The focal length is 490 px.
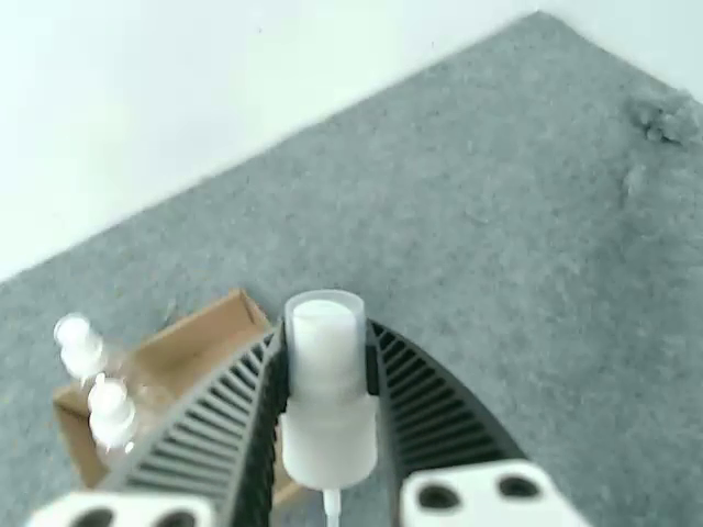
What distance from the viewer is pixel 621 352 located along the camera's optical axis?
0.408 meters

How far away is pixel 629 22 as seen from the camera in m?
0.601

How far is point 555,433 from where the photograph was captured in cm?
37.7

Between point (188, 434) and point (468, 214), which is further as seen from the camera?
point (468, 214)

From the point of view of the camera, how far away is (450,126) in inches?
21.56

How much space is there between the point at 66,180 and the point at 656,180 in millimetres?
566

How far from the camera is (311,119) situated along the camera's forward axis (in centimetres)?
56.1

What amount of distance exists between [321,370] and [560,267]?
1.275ft

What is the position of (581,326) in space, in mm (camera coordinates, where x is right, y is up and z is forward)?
(197, -50, 422)

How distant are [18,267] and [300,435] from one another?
49.0cm

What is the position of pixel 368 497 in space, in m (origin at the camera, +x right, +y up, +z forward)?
(0.013, -0.163, 0.351)

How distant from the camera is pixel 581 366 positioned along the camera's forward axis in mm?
404

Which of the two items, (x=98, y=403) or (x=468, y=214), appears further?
(x=468, y=214)

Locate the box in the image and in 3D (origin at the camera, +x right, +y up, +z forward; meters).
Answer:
[188, 354], at (-0.136, -0.073, 0.418)

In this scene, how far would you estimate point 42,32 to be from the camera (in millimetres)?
362

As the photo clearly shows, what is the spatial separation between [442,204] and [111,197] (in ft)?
1.084

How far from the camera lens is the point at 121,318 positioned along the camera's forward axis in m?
0.450
